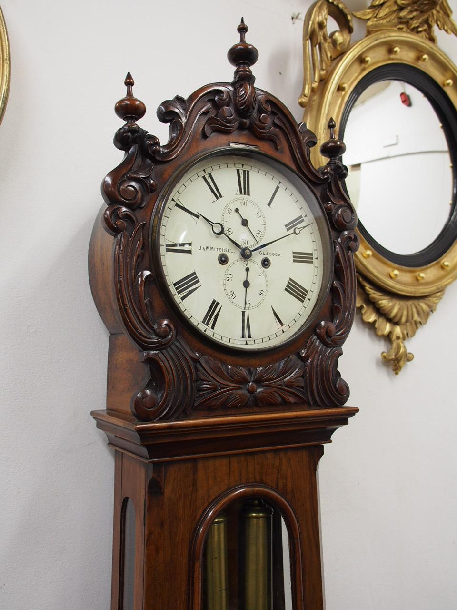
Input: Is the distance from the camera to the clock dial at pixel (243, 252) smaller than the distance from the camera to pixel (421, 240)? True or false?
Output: true
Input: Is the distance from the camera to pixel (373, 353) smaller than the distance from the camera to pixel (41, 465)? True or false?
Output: false
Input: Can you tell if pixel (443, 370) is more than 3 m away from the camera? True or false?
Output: false
